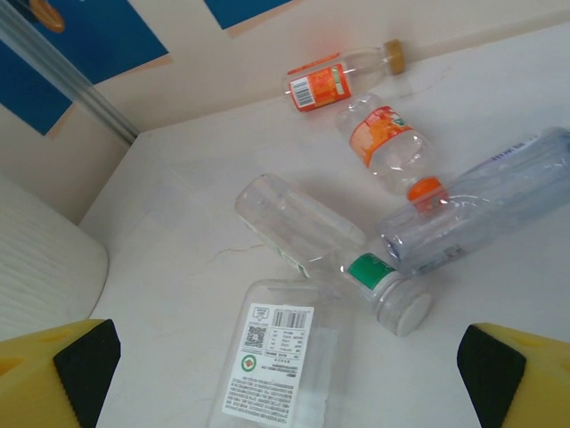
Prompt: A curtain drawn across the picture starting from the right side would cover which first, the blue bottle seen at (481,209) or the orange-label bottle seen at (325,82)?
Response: The blue bottle

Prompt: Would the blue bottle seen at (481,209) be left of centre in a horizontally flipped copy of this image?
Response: Yes

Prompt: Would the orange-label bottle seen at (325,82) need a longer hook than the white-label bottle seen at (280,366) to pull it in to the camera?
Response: Yes

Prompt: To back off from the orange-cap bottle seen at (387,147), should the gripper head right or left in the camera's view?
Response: Left

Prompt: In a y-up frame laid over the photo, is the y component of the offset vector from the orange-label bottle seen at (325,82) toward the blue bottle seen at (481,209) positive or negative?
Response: Negative

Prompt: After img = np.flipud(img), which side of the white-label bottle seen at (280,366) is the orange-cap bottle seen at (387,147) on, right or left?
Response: Right

